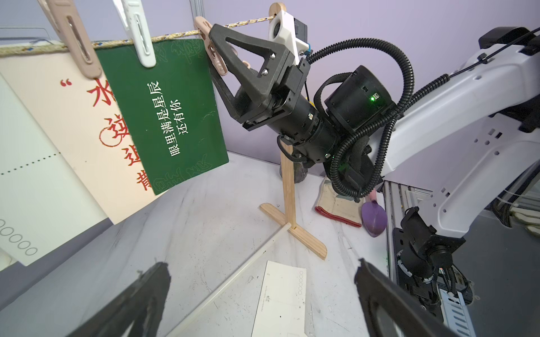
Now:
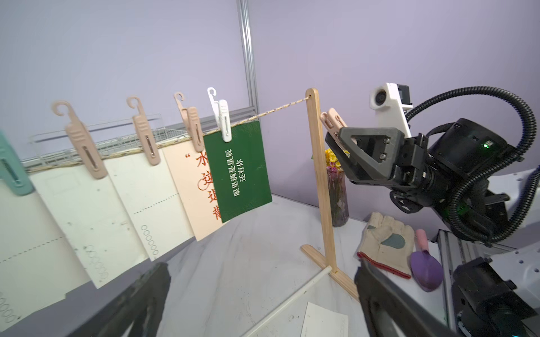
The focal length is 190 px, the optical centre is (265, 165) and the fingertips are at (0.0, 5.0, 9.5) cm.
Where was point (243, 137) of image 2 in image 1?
[178, 64]
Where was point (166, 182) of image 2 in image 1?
[25, 131]
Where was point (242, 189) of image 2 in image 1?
[183, 145]
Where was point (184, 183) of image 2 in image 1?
[70, 134]
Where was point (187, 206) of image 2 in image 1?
[84, 173]
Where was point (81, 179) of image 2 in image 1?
out of view
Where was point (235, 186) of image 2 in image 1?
[171, 141]
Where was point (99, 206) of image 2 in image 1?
out of view
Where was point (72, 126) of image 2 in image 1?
out of view
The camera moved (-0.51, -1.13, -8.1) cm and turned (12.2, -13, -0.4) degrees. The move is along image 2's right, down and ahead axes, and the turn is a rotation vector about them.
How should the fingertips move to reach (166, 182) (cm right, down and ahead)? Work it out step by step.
In image 1: (25, 131)
Lens distortion: small
Corrected for the turn = (25, 131) rotated by (-12.2, 13, 0.4) degrees = (115, 174)
Shift in x = 115 - 166 = -51 px
Pixels from centre = 115 - 265 = -150 px
Depth = (focal length * move right - pixels from centre * move ahead) / shift = (190 * (-0.51) - (-150) * (-8.1)) / (-51) = (-96.9 - 1215) / (-51) = -1311.9 / (-51) = 25.7 cm
Right of the camera = (x - centre x) * depth / focal length = (166 - 265) * 25.7 / 190 = -13.4 cm
Down from the camera = (y - centre y) * depth / focal length = (182 - 165) * 25.7 / 190 = 2.3 cm
Offset = (right, down, depth) - fingertips = (-13.4, 2.3, 25.7) - (0.0, 5.0, 9.5) = (-13.4, -2.7, 16.2) cm
Between the fingers? no
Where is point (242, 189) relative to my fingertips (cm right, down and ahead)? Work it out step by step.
In image 1: (183, 145)
Lens distortion: small
Corrected for the turn = (183, 145) rotated by (-12.2, 13, 0.4) degrees = (230, 185)
Shift in x = 230 - 242 = -12 px
Pixels from centre = 230 - 265 = -35 px
Depth = (focal length * move right - pixels from centre * move ahead) / shift = (190 * (-0.51) - (-35) * (-8.1)) / (-12) = (-96.9 - 283.5) / (-12) = -380.4 / (-12) = 31.7 cm
Right of the camera: about -3.9 cm
Down from the camera: about 3.7 cm
Offset = (right, down, depth) - fingertips = (-3.9, 3.7, 31.7) - (0.0, 5.0, 9.5) = (-3.9, -1.3, 22.2) cm
Between the fingers? no
